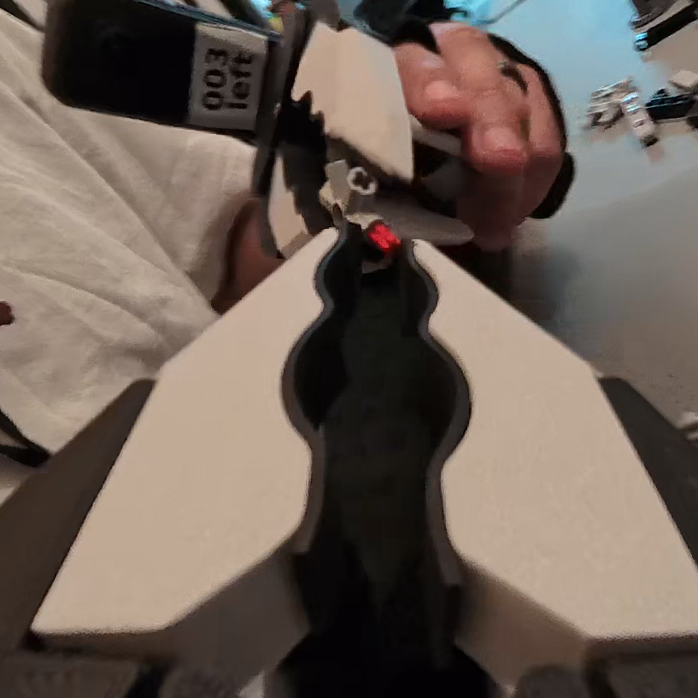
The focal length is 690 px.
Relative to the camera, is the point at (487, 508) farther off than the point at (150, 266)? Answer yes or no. no
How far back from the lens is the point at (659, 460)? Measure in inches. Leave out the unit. 3.2
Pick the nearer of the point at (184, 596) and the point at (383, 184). point at (184, 596)
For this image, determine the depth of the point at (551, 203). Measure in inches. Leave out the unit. 11.2
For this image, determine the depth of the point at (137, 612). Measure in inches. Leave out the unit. 2.7
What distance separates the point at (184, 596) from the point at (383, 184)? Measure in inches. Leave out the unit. 4.2
